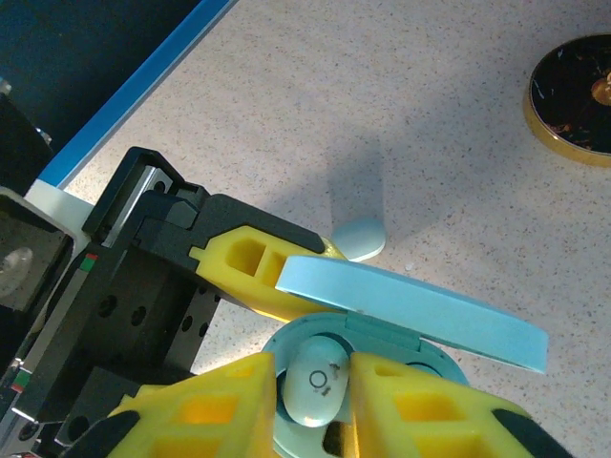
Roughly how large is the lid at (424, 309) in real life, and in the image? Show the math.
Actual size ≈ 5.6 cm
Opposite edges: (285, 265), (546, 349)
Size in pixels = sqrt((546 - 285)^2 + (349 - 265)^2) = 274 px
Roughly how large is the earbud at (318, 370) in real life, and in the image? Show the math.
Actual size ≈ 2.1 cm
Opposite edges: (306, 426), (326, 336)
Size in pixels = sqrt((326 - 306)^2 + (426 - 336)^2) = 92 px
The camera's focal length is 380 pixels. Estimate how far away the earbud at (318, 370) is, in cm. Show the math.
Distance = focal length * actual size / size in pixels = 380 * 2.1 / 92 = 8.7 cm
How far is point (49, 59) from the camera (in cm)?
50.7
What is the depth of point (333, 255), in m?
0.115
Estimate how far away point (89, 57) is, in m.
0.544
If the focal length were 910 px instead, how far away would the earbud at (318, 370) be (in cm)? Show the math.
Distance = focal length * actual size / size in pixels = 910 * 2.1 / 92 = 20.8 cm
